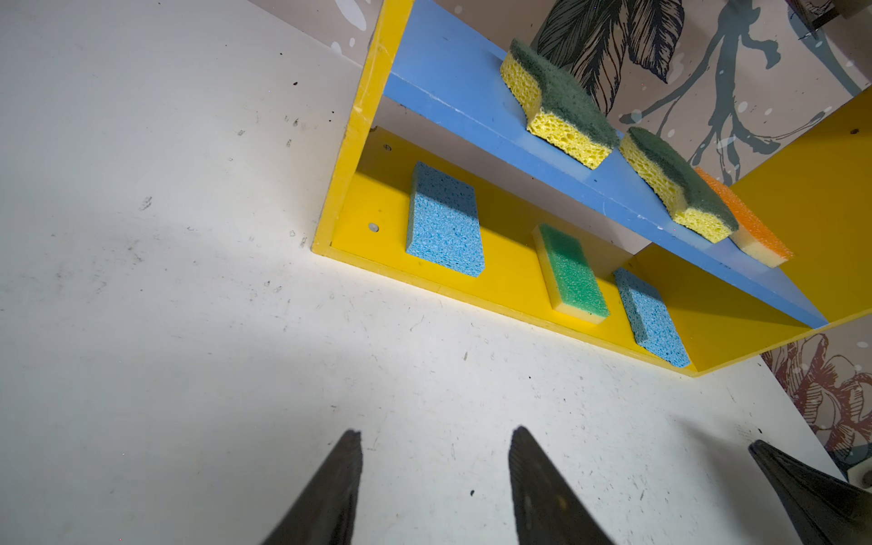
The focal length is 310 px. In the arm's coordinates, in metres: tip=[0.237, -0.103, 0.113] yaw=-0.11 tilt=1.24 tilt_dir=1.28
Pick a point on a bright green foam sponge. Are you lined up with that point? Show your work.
Bright green foam sponge: at (570, 280)
Where the gripper would land if lowered vertically: (338, 493)
Offset right in the picture ≈ 0.212 m
Offset up in the picture ≈ 0.189 m
Picture right, in the arm's axes = (cos(yaw), sin(yaw)) = (cos(-0.11), sin(-0.11)) = (0.994, -0.110)
Picture up, in the arm's axes = (-sin(yaw), cos(yaw)) = (0.110, 0.994)
Move = offset right × picture right + offset up × picture up = 0.212 × (0.994, -0.110) + 0.189 × (0.110, 0.994) = (0.232, 0.165) m
New position = tip + move = (0.237, -0.103) + (0.232, 0.165) = (0.469, 0.062) m
Distance to move = √(0.232² + 0.165²) = 0.285 m
Lined up (within 0.02 m)? 0.285 ≥ 0.02, so no
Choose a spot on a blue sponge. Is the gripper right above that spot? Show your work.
Blue sponge: at (443, 239)
Where the gripper would land if lowered vertically: (338, 493)
Offset right in the picture ≈ 0.053 m
Offset up in the picture ≈ 0.182 m
Picture right, in the arm's axes = (cos(yaw), sin(yaw)) = (cos(-0.11), sin(-0.11)) = (0.994, -0.110)
Picture up, in the arm's axes = (-sin(yaw), cos(yaw)) = (0.110, 0.994)
Move = offset right × picture right + offset up × picture up = 0.053 × (0.994, -0.110) + 0.182 × (0.110, 0.994) = (0.073, 0.175) m
New position = tip + move = (0.237, -0.103) + (0.073, 0.175) = (0.310, 0.072) m
Distance to move = √(0.073² + 0.175²) = 0.190 m
Lined up (within 0.02 m)? 0.190 ≥ 0.02, so no
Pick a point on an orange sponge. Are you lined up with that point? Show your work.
Orange sponge: at (755, 239)
Where the gripper would land if lowered vertically: (338, 493)
Offset right in the picture ≈ 0.329 m
Offset up in the picture ≈ 0.190 m
Picture right, in the arm's axes = (cos(yaw), sin(yaw)) = (cos(-0.11), sin(-0.11)) = (0.994, -0.110)
Picture up, in the arm's axes = (-sin(yaw), cos(yaw)) = (0.110, 0.994)
Move = offset right × picture right + offset up × picture up = 0.329 × (0.994, -0.110) + 0.190 × (0.110, 0.994) = (0.348, 0.153) m
New position = tip + move = (0.237, -0.103) + (0.348, 0.153) = (0.585, 0.050) m
Distance to move = √(0.348² + 0.153²) = 0.380 m
Lined up (within 0.02 m)? 0.380 ≥ 0.02, so no
